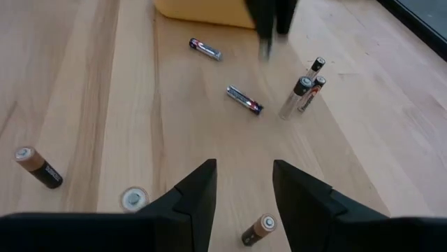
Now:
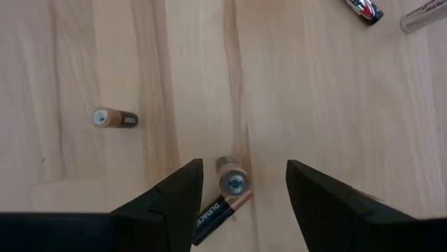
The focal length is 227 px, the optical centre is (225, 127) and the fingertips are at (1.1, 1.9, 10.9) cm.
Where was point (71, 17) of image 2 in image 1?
[28, 107]
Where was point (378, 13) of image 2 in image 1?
[260, 106]
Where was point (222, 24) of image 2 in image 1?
[150, 113]
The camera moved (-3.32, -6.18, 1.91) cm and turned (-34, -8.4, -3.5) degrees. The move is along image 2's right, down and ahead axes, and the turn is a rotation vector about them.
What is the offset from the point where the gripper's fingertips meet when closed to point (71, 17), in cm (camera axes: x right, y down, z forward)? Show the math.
Match in image 1: (28, 107)
Lens distortion: small
With the camera's turn undone = (28, 107) rotated by (34, 8.4, 3.5) degrees = (43, -58)
Disparity in y = -58 - 17 = -75 px
Pixels from centre = -58 - 127 = -185 px
Depth = (focal length * move down - pixels from centre * move ahead) / disparity = (227 * (-6.18) - (-185) * 1.91) / (-75) = (-1402.86 - (-353.35)) / (-75) = -1049.51 / (-75) = 14.0 cm
Right of the camera: about -9.7 cm
Down from the camera: about -6.8 cm
From the fingertips = (right, down, depth) - fingertips = (-9.7, -6.8, 14.0) - (1.1, 1.9, 10.9) = (-10.8, -8.7, 3.1) cm
Between the fingers? no
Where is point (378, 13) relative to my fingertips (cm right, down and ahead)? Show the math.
Match in image 1: (260, 106)
Lens distortion: small
With the camera's turn undone = (260, 106) rotated by (34, 8.4, 3.5) degrees = (319, -59)
Disparity in y = -59 - 13 = -72 px
Pixels from centre = -59 - 127 = -186 px
Depth = (focal length * move down - pixels from centre * move ahead) / disparity = (227 * (-6.18) - (-186) * 1.91) / (-72) = (-1402.86 - (-355.26)) / (-72) = -1047.6 / (-72) = 14.5 cm
Right of the camera: about 10.0 cm
Down from the camera: about -7.4 cm
From the fingertips = (right, down, depth) - fingertips = (10.0, -7.4, 14.5) - (1.1, 1.9, 10.9) = (8.9, -9.3, 3.6) cm
Between the fingers? no
